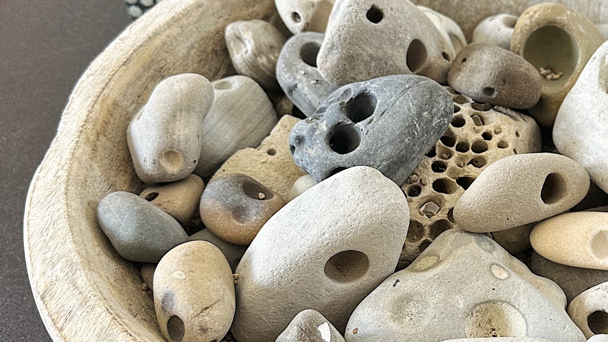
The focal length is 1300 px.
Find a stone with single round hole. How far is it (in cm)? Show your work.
Pixel: (459, 305)
Opposite edges: (324, 312), (563, 299)
Apparent size = √((563 − 324)² + (312 − 299)²) = 239 px
Physical size ≈ 10.2 cm
Depth = focal length × physical size / apparent size = 1300 × 10.2 / 239 = 55.5 cm
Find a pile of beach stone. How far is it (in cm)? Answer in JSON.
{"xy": [438, 210], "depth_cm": 59.3}
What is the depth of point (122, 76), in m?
0.612
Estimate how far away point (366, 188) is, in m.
0.542
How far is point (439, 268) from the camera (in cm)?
56.2
